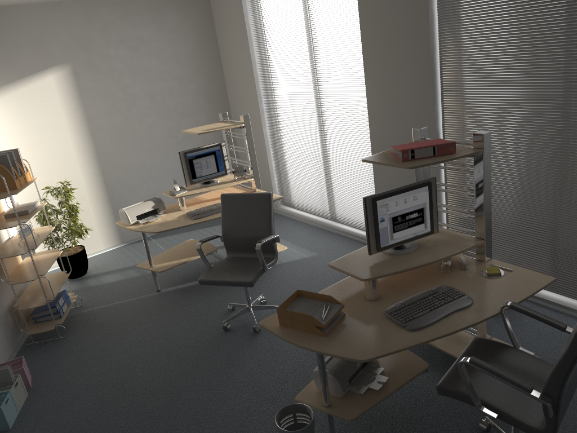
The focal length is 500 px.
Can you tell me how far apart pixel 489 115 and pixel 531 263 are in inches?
48.3

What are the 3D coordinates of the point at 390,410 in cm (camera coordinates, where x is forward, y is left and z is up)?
(311, -63, -121)

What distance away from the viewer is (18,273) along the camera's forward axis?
448cm

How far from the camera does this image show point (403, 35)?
4227mm

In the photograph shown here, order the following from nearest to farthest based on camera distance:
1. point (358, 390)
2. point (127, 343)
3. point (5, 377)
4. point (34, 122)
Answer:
point (358, 390) < point (5, 377) < point (127, 343) < point (34, 122)

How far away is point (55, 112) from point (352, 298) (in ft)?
14.8

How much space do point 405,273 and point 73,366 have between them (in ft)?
9.18

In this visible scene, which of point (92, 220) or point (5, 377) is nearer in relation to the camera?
point (5, 377)

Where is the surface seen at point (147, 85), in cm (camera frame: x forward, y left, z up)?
(637, 179, 166)

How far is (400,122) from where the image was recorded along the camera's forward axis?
4.55 m

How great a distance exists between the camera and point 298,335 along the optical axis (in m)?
2.73

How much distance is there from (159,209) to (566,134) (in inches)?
145

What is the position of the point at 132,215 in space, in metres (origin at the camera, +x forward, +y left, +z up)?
(4.95, 1.54, 0.01)

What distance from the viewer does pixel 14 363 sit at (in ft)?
12.9

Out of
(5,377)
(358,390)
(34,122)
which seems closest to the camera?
(358,390)

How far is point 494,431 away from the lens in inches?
112

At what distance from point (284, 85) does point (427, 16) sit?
2292mm

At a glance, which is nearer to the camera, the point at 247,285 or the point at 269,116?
the point at 247,285

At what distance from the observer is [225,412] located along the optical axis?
3.31 metres

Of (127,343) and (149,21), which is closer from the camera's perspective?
(127,343)

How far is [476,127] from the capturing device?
401 centimetres

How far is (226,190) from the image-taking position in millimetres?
5626

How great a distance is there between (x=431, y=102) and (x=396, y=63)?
19.3 inches
